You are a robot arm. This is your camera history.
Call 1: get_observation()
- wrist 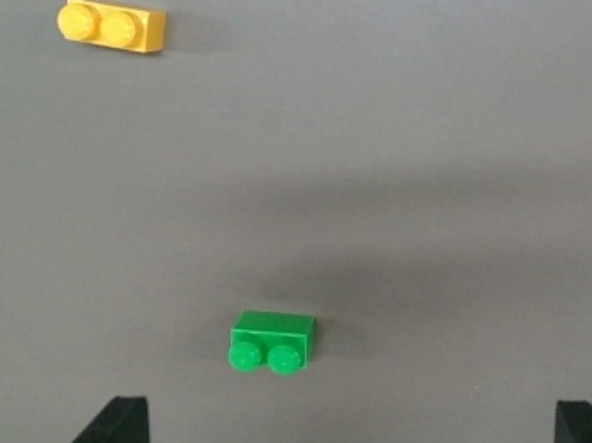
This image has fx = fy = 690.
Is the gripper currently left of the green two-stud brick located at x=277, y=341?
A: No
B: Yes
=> A
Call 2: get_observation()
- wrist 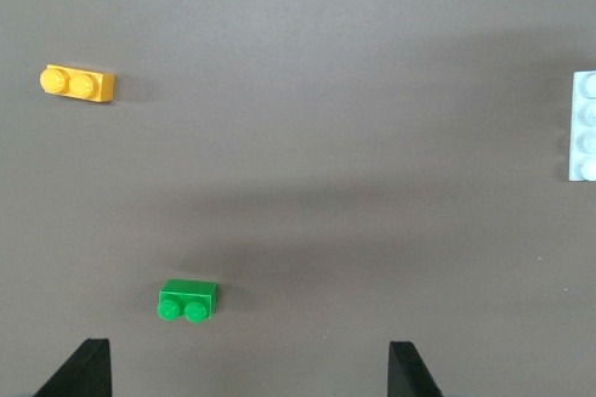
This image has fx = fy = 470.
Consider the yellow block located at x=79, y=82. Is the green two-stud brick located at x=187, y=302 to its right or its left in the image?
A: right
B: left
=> A
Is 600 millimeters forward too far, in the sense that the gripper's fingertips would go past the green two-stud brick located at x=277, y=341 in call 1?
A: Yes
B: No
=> A
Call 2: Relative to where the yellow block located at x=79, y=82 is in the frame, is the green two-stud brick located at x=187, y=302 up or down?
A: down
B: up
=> A
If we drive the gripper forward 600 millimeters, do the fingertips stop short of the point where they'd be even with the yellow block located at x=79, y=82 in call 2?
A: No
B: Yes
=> A
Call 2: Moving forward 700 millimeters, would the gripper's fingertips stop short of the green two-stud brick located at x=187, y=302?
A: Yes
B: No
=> B
